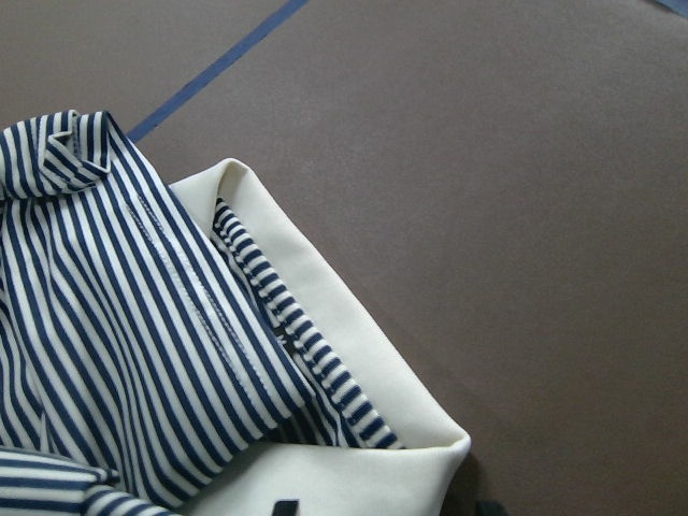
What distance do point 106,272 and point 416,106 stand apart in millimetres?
159

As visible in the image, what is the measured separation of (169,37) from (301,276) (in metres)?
0.191

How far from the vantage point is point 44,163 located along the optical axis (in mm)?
230

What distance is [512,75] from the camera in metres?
0.235

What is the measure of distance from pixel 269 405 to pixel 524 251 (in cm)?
11.6

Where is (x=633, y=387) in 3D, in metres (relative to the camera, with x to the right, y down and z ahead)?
(0.101, 0.046, 0.174)

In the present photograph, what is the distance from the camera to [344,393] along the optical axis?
180 mm

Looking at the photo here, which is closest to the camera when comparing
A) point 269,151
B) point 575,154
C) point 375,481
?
point 375,481

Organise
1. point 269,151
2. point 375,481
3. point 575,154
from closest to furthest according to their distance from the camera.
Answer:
point 375,481 < point 575,154 < point 269,151

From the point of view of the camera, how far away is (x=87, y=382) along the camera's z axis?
7.59 inches

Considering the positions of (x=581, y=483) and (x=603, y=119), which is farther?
(x=603, y=119)

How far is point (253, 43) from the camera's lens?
0.925ft

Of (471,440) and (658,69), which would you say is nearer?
(471,440)

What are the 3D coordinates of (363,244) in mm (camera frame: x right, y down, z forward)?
(8, -5, 218)

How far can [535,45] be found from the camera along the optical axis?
0.785 ft

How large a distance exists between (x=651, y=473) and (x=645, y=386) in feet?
0.093

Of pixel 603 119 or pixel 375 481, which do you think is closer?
pixel 375 481

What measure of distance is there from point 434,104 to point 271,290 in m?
0.119

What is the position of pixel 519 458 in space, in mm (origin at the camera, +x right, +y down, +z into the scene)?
(61, 70, 172)

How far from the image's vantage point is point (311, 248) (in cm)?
21.2

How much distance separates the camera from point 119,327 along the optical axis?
7.81 inches

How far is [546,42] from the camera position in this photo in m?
0.239

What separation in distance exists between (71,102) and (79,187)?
0.087m
